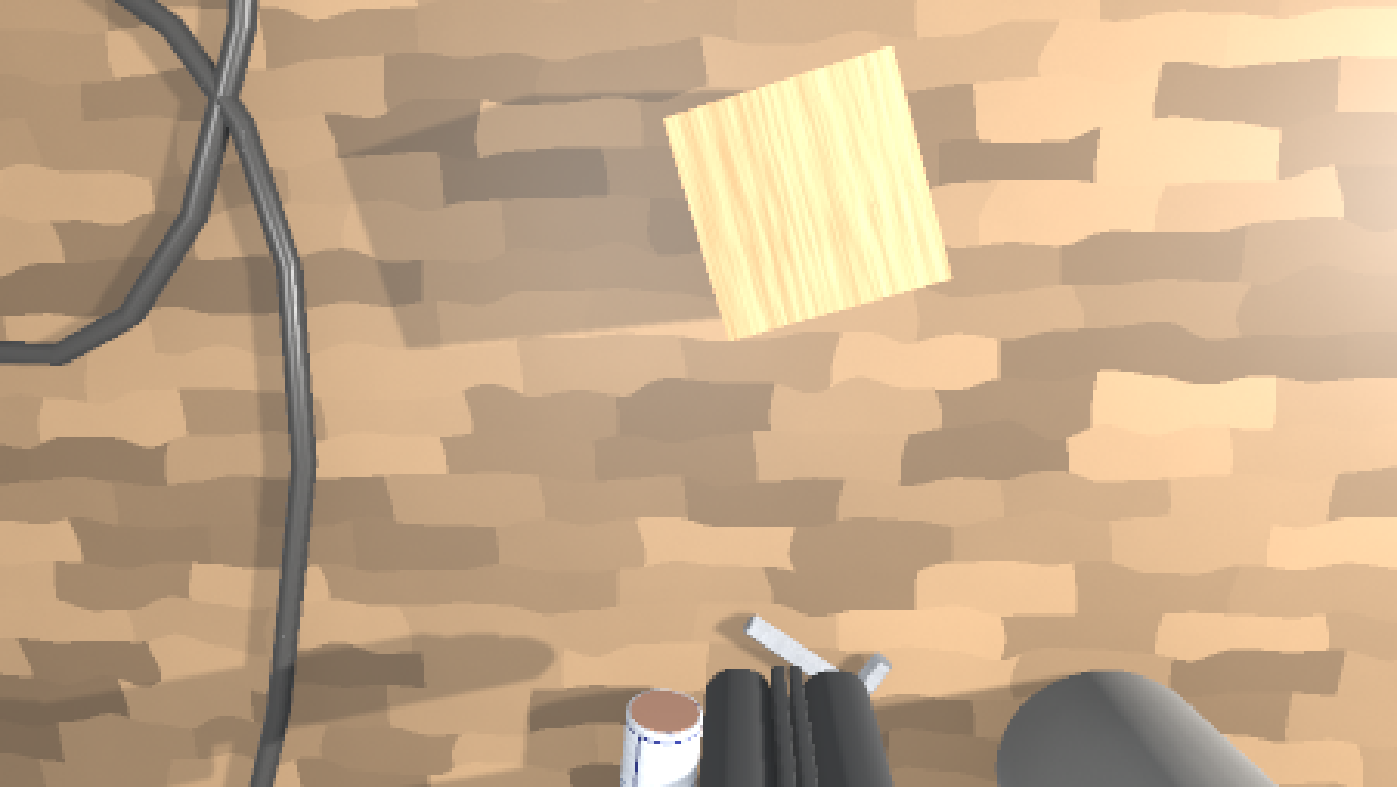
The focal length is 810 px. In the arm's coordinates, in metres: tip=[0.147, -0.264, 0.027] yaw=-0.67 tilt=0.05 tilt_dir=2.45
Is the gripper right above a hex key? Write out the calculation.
Hex key: at (813, 661)
Where the gripper would land: (786, 598)
Offset right in the picture ~ 0.006 m
Offset up in the picture ~ -0.014 m
Picture right, in the arm's axes = (cos(yaw), sin(yaw)) = (cos(-0.67), sin(-0.67)) = (0.784, -0.621)
Picture up, in the arm's axes = (-sin(yaw), cos(yaw)) = (0.621, 0.784)
Move = offset right * picture right + offset up * picture up = 0.006 * (0.784, -0.621) + (-0.014) * (0.621, 0.784) = (-0.004, -0.015) m
New position = tip + move = (0.147, -0.264) + (-0.004, -0.015) = (0.143, -0.279) m
Length of the move = sqrt((-0.004)**2 + (-0.015)**2) = 0.016 m
Lined up (within 0.02 m)? 0.016 < 0.02, so yes
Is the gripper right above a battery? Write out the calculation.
Battery: at (658, 760)
Where the gripper would land: (786, 598)
Offset right in the picture ~ -0.029 m
Offset up in the picture ~ -0.032 m
Picture right, in the arm's axes = (cos(yaw), sin(yaw)) = (cos(-0.67), sin(-0.67)) = (0.784, -0.621)
Picture up, in the arm's axes = (-sin(yaw), cos(yaw)) = (0.621, 0.784)
Move = offset right * picture right + offset up * picture up = -0.029 * (0.784, -0.621) + (-0.032) * (0.621, 0.784) = (-0.043, -0.007) m
New position = tip + move = (0.147, -0.264) + (-0.043, -0.007) = (0.104, -0.271) m
Length of the move = sqrt((-0.043)**2 + (-0.007)**2) = 0.044 m
Lined up (within 0.02 m)? 0.044 >= 0.02, so no
